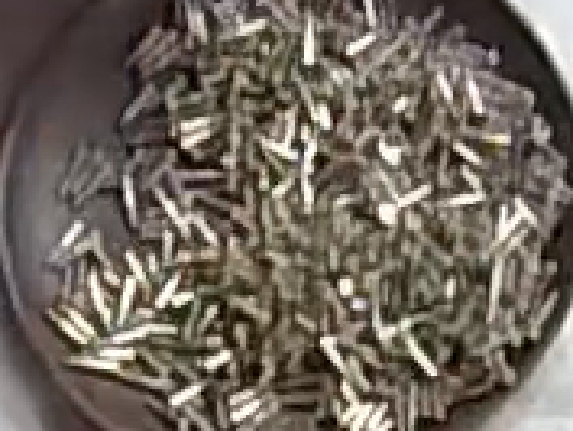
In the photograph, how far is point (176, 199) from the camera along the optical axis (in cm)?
38.5

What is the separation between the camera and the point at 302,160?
386mm

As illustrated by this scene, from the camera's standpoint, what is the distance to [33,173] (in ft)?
1.260

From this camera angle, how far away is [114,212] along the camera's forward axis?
38.4 centimetres

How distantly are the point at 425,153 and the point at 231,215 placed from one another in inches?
1.67

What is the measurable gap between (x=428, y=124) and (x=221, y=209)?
47mm

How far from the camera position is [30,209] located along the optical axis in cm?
38.2

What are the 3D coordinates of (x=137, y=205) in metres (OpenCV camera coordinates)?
(-0.031, -0.002, 0.385)

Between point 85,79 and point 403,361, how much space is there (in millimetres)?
90

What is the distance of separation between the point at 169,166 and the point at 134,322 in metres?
0.034

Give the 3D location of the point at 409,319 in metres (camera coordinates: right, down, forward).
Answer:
(0.025, 0.021, 0.370)

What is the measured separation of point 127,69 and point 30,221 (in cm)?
3.8

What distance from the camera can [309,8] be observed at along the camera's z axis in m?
0.392

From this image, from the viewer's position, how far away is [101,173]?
38.6 centimetres

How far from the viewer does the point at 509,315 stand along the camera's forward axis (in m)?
0.367

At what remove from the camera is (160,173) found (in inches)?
15.24

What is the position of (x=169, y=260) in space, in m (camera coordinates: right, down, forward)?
(-0.024, 0.009, 0.380)
